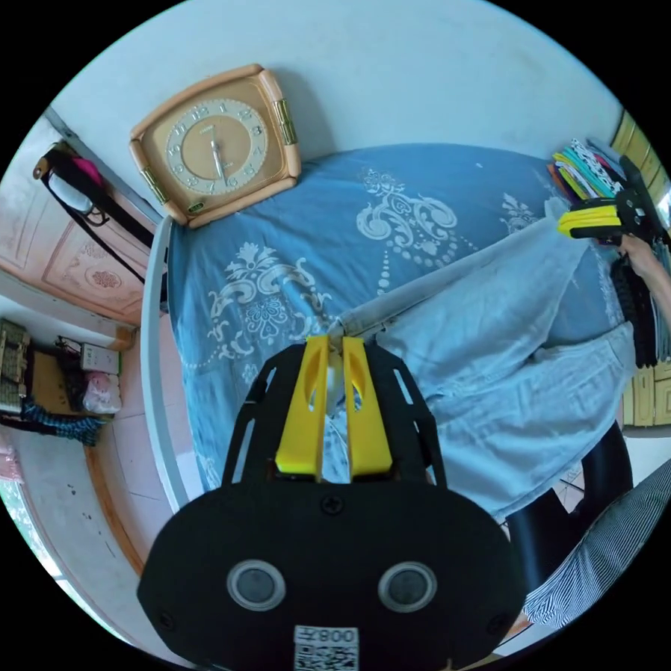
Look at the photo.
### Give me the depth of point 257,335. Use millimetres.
440 millimetres.

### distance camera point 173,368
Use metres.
1.150 metres.

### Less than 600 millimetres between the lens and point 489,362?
Yes.

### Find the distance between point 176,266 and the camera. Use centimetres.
49.6 centimetres.

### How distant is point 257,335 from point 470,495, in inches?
22.3 inches.

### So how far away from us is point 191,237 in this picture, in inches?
20.9 inches.

